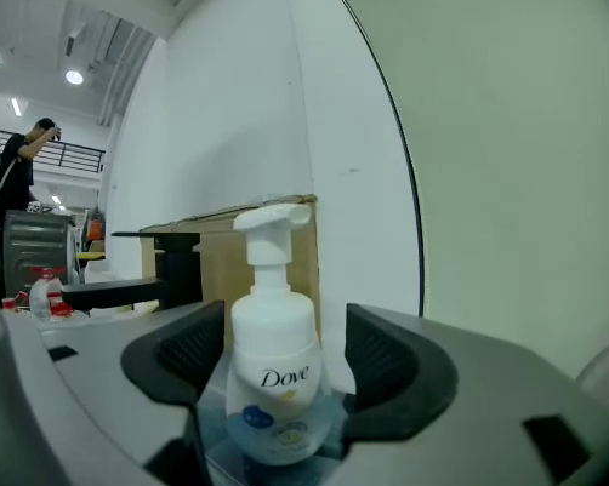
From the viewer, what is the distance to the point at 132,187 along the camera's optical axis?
65.8cm

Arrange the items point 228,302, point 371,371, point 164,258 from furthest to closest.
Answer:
point 228,302
point 164,258
point 371,371

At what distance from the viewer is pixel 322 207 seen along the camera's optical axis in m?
0.174

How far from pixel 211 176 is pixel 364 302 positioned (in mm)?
328

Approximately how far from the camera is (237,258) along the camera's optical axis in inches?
8.54

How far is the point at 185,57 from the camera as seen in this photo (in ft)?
1.489

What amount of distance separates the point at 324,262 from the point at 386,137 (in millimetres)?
128

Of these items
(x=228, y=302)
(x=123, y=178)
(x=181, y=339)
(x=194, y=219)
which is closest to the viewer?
(x=181, y=339)

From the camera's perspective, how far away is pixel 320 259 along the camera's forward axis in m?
0.177

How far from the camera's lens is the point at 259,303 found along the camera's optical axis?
0.268 ft

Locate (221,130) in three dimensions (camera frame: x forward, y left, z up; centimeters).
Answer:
(29.7, 16.3, 22.2)

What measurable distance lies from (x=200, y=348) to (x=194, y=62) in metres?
0.836

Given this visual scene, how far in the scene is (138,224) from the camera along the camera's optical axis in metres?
0.566

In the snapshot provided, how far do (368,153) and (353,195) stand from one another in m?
0.041

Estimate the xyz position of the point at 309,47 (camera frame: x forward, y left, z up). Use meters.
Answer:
(0.166, -0.015, 0.260)

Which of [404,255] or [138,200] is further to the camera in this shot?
[138,200]

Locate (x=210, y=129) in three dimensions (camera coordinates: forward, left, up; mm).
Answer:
(317, 201, 244)

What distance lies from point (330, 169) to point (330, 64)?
135 millimetres

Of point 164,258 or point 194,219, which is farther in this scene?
point 194,219

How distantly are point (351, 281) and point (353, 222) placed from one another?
53 millimetres

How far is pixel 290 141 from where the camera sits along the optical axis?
0.217 metres

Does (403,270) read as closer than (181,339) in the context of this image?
No

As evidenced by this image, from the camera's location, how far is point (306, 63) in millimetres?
171
